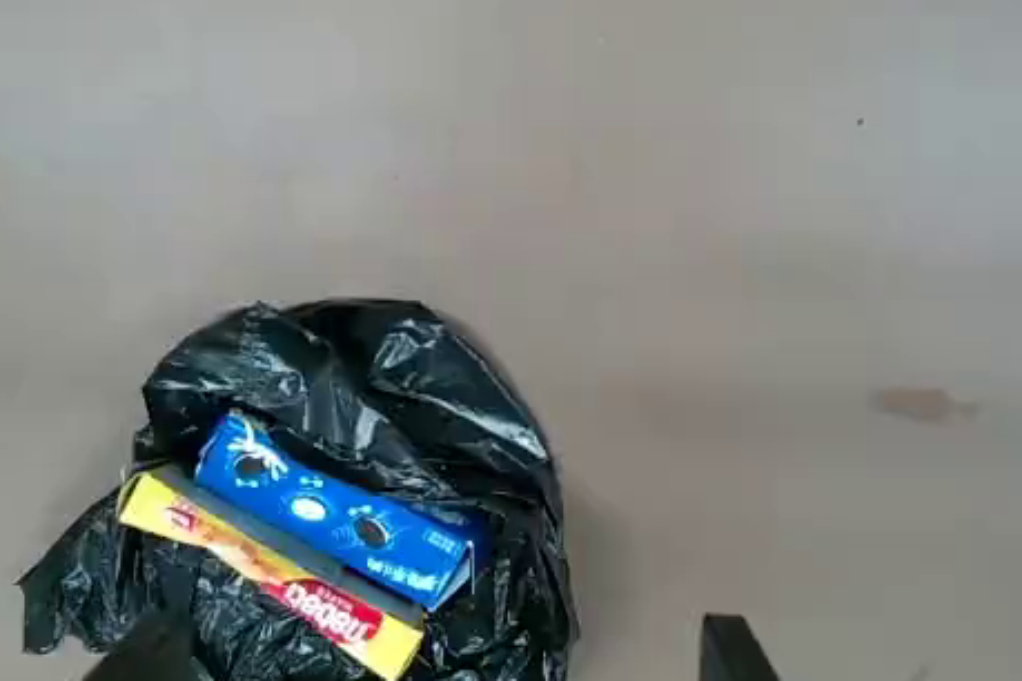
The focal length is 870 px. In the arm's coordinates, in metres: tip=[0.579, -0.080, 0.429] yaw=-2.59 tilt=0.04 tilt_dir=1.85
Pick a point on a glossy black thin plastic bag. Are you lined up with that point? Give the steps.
Glossy black thin plastic bag: at (370, 390)
Where the gripper would land: (502, 316)
Gap right in the image ≈ -0.077 m
Gap up in the image ≈ -0.036 m
Image right, in the arm's axes = (cos(yaw), sin(yaw)) = (cos(-2.59), sin(-2.59)) = (-0.852, -0.524)
Image up, in the arm's axes = (-sin(yaw), cos(yaw)) = (0.524, -0.852)
Move = gap right · image right + gap up · image up = -0.077 · (-0.852, -0.524) + (-0.036) · (0.524, -0.852) = (0.047, 0.071) m
Goal = tip + move = (0.579, -0.080) + (0.047, 0.071) = (0.626, -0.009) m
Length of the move = √(0.047² + 0.071²) = 0.085 m
Lined up (within 0.02 m)? 0.085 ≥ 0.02, so no
